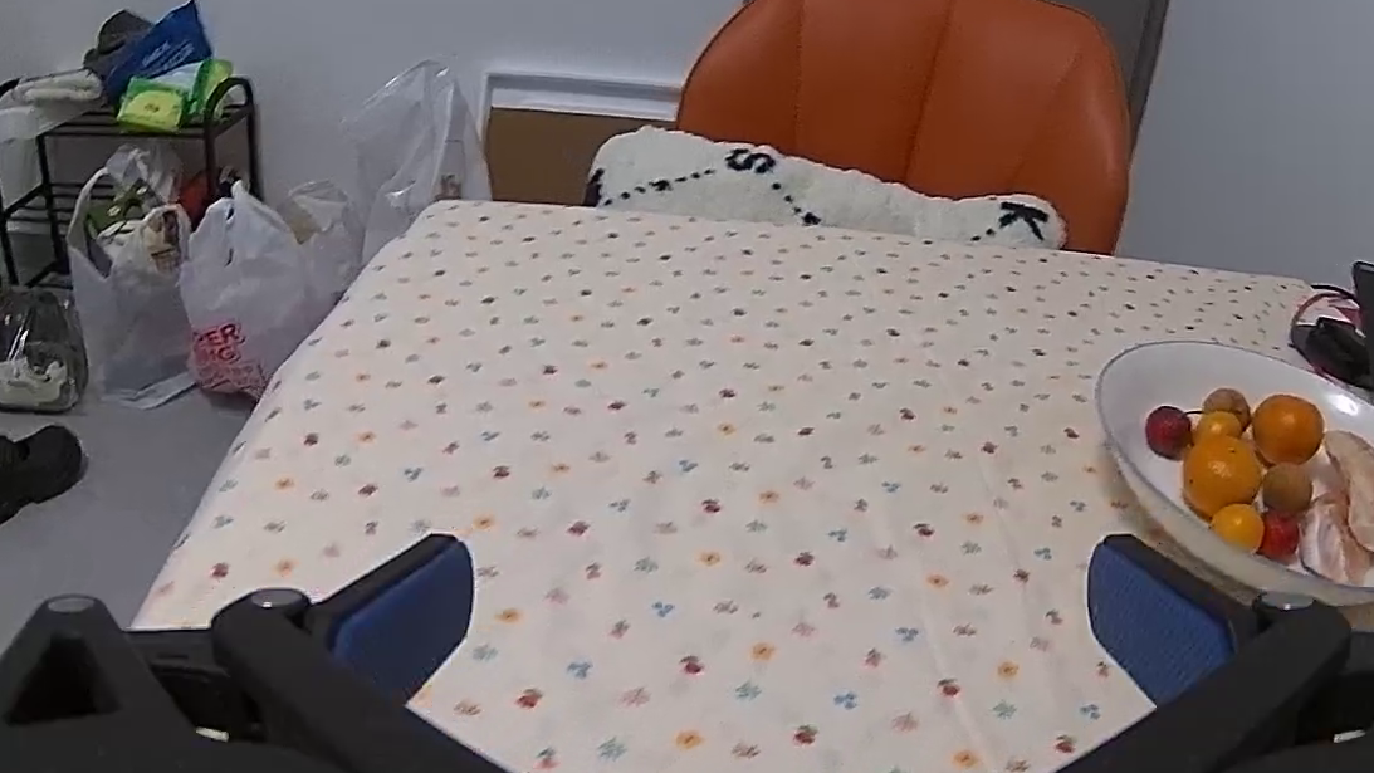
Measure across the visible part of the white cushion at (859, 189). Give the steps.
Actual span: about 46.5 cm
Endpoints: (591, 166), (1054, 207)
Span in pixels = sqrt((1054 - 591)^2 + (207 - 166)^2) = 465 px
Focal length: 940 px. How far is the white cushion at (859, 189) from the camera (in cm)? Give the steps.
Distance = focal length * actual span / span in pixels = 940 * 46.5 / 465 = 94.0 cm
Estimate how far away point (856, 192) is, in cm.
91.5
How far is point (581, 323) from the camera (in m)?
0.50
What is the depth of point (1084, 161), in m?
0.88
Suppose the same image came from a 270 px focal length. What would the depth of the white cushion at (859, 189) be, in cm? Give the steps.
Distance = focal length * actual span / span in pixels = 270 * 46.5 / 465 = 27.0 cm
